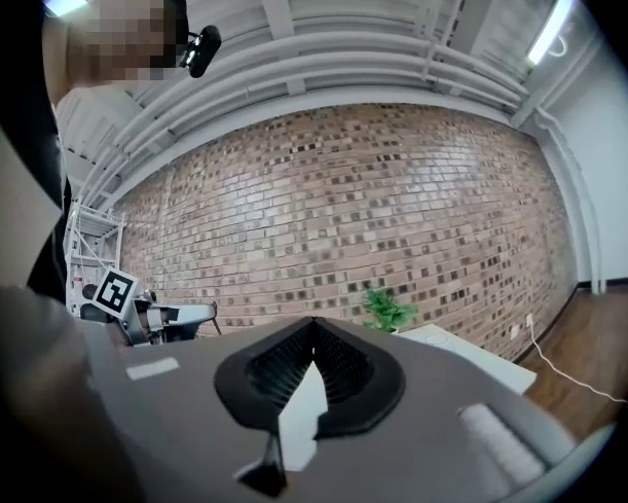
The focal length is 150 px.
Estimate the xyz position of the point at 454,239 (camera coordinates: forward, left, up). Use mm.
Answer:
(730, -827, 63)

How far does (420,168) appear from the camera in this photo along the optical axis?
80.2 cm

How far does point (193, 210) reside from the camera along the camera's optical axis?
0.948 metres

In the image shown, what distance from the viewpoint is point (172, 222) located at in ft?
3.168

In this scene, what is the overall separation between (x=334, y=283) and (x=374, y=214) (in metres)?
0.428

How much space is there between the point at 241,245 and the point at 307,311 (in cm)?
53.0

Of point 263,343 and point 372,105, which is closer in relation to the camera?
point 263,343

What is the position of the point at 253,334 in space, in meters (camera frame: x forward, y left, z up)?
(0.079, 0.034, -0.047)

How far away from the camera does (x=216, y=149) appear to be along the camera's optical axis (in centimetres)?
100.4

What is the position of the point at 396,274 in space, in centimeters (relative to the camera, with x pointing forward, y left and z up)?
(75.4, -42.6, -12.1)

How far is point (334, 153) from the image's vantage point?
87.5 cm

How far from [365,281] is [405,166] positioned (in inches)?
29.67

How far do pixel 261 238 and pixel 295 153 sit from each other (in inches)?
23.17

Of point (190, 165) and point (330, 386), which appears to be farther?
point (190, 165)

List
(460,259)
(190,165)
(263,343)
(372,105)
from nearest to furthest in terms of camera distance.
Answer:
(263,343) < (460,259) < (372,105) < (190,165)

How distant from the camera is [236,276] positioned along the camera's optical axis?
2.784 feet

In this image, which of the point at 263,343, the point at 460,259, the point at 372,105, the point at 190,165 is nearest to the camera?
the point at 263,343

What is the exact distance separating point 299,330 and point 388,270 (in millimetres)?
779

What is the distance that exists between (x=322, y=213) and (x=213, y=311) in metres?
0.715

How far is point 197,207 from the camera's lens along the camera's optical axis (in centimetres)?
94.6

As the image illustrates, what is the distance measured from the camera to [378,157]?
841mm

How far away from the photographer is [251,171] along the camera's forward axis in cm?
92.7

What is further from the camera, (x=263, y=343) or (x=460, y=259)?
(x=460, y=259)
